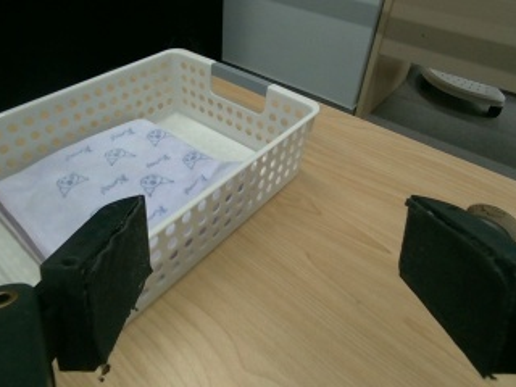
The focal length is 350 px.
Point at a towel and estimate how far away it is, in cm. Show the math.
Location: (133, 162)
Edge pixels: (10, 226), (199, 151)
Size in pixels = √((199 − 10)² + (226 − 151)²) = 203 px
True size ≈ 18.1 cm
Depth = focal length × true size / size in pixels = 350 × 18.1 / 203 = 31.2 cm
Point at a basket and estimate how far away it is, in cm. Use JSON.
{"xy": [158, 91], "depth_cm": 42.6}
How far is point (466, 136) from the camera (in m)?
1.460
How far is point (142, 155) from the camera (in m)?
0.354
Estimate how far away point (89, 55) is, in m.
1.112
